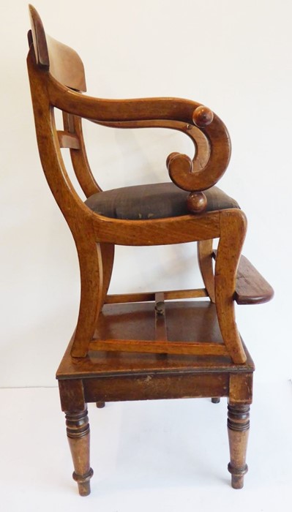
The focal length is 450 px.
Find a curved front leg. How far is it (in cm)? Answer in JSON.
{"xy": [228, 279], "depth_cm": 85.5}
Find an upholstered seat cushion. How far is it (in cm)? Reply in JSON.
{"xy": [152, 201], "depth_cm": 85.1}
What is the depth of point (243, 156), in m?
1.19
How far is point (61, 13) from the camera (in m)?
1.12
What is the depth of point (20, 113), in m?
1.19
